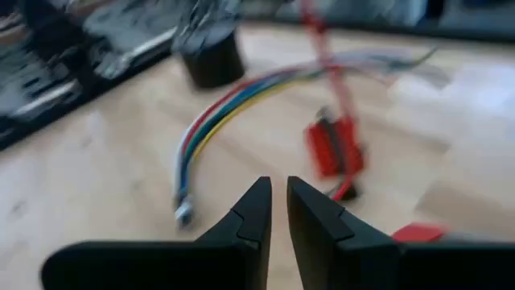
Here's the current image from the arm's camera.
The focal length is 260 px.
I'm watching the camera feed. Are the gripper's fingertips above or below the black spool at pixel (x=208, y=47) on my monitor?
below

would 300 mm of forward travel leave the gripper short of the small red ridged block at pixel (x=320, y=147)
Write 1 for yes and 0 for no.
0

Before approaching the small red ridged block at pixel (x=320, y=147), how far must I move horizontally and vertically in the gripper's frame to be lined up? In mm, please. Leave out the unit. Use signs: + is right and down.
53, 40

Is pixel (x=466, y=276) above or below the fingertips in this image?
below

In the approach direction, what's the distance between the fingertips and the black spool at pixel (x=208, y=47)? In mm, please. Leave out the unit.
312

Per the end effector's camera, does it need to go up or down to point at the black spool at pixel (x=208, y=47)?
up

